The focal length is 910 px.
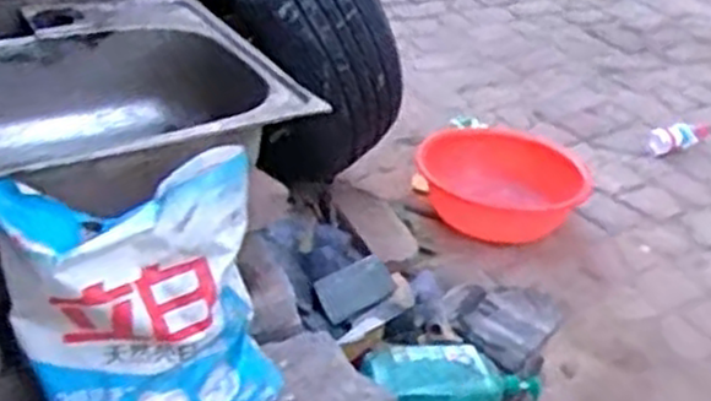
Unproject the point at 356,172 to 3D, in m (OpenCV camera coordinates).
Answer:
(0.002, -0.067, 2.135)

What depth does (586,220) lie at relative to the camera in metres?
1.950

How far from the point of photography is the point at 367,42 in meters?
1.573

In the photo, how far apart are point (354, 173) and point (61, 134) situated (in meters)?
0.895

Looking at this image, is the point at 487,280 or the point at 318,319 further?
the point at 487,280

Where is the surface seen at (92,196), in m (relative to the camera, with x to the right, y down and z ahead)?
(-0.322, -0.005, 1.122)

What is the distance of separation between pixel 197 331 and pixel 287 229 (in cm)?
67.3

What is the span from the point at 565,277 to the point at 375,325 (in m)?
0.550

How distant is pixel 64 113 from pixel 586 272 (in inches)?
42.42

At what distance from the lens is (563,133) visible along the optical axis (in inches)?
93.26

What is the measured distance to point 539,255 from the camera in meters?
1.910

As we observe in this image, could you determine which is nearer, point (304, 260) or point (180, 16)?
point (180, 16)

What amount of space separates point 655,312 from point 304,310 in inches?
27.93

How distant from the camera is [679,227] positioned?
6.689 ft

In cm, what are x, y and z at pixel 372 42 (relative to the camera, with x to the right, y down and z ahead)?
(2.9, -27.5, 157.7)

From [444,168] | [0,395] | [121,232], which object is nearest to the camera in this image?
[121,232]

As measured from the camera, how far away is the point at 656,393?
5.194 ft

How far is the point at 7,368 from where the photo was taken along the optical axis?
1140mm

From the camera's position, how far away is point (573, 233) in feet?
6.303

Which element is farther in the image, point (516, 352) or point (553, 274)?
point (553, 274)

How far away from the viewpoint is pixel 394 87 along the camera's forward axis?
1.692 metres

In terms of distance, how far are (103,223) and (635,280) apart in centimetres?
118.4

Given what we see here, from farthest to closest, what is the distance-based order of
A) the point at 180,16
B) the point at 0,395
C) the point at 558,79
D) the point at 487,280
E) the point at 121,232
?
the point at 558,79
the point at 487,280
the point at 180,16
the point at 0,395
the point at 121,232
